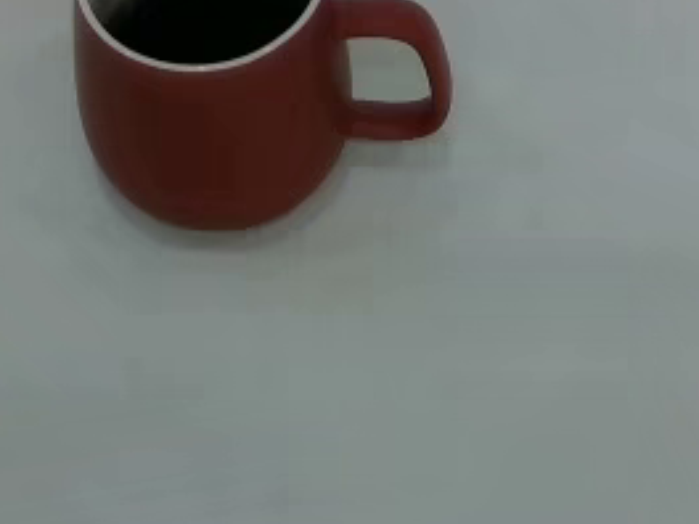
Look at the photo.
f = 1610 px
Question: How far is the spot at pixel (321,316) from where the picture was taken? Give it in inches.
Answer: 21.7

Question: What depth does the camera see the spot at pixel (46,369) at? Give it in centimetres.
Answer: 53.5

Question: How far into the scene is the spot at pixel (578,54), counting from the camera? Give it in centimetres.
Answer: 61.9

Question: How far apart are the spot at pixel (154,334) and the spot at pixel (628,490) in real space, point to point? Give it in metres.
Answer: 0.165

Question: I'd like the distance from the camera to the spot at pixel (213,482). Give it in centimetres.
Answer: 51.5

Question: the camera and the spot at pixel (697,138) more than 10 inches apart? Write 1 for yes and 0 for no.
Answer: 1

